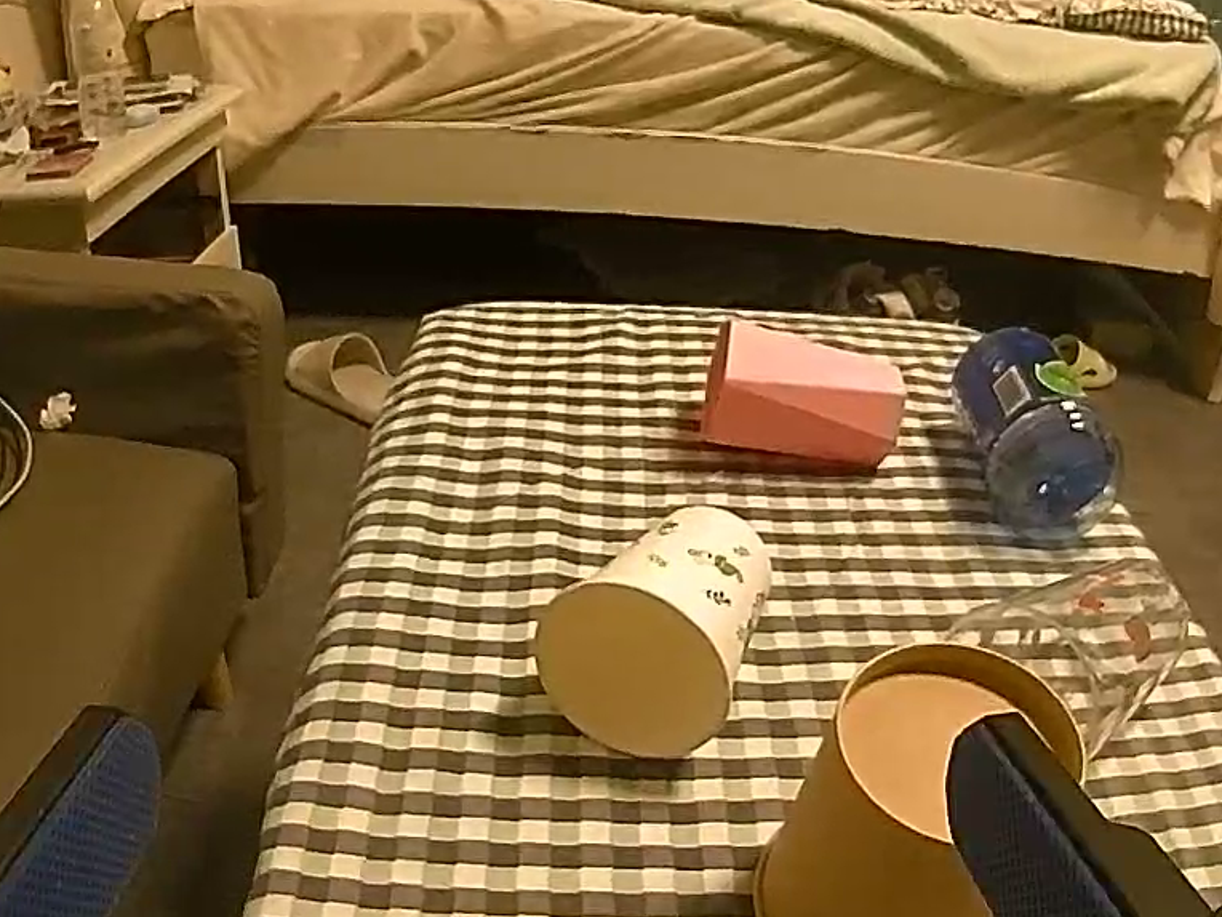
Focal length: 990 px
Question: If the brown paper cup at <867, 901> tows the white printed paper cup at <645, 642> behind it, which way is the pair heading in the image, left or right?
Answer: right

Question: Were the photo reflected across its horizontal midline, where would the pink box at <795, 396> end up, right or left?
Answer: right

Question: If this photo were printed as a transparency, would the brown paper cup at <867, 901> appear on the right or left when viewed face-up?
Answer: right

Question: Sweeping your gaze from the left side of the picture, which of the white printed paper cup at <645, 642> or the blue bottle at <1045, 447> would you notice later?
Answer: the blue bottle

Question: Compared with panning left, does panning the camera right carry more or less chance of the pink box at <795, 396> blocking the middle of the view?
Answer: more

